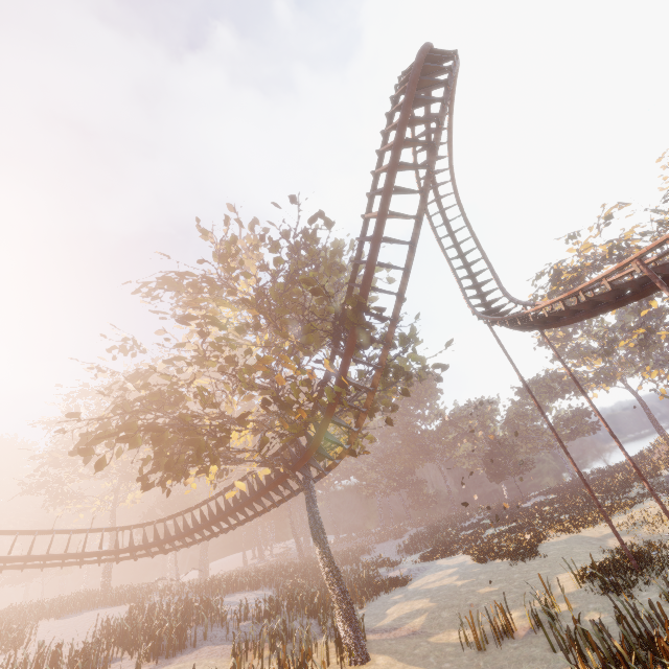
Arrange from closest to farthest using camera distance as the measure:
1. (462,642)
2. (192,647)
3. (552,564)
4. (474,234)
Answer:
1. (462,642)
2. (192,647)
3. (552,564)
4. (474,234)

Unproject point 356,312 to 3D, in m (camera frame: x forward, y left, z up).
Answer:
(11.28, -0.76, 0.76)

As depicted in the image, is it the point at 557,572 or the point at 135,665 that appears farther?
the point at 557,572

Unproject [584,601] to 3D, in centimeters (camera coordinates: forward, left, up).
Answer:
(1218, -912, -972)

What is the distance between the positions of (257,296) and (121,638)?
18806 mm

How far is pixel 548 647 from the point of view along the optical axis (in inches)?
402

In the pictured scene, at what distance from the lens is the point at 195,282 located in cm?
1399

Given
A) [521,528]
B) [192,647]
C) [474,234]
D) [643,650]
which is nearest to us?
[643,650]

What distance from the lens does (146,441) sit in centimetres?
1313

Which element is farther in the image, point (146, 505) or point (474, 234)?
point (146, 505)

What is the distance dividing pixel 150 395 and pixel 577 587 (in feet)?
60.2

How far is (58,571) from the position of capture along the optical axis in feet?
170

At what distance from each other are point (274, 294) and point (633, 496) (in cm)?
3476

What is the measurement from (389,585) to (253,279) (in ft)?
72.4

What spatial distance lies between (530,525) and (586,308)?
25.5 metres

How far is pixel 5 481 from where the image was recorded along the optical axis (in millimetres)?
60344

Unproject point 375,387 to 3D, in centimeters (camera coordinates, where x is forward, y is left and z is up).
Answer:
(1279, -158, -202)

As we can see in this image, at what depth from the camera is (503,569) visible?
62.8 ft

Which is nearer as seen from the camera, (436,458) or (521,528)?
(521,528)

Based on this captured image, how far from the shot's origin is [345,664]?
1196 cm

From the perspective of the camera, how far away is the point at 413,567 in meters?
28.3

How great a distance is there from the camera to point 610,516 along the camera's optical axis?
22.9 metres

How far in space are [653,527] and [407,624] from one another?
15615 mm
